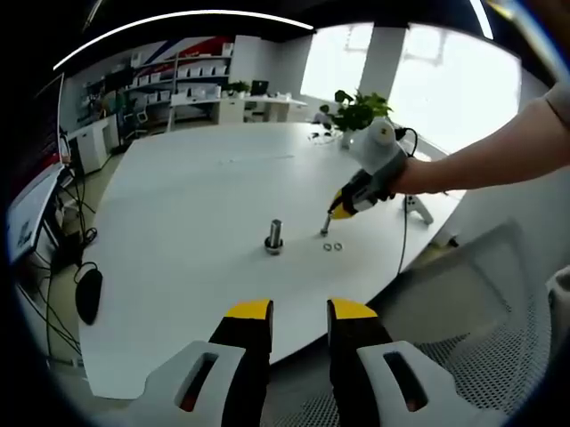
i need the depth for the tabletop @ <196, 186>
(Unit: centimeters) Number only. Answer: 46.2
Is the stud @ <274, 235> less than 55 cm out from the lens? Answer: yep
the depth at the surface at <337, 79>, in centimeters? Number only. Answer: 288.5
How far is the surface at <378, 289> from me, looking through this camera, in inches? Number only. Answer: 12.4
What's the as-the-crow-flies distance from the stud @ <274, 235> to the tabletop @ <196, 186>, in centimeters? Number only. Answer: 30.3
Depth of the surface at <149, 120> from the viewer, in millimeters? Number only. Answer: 3110
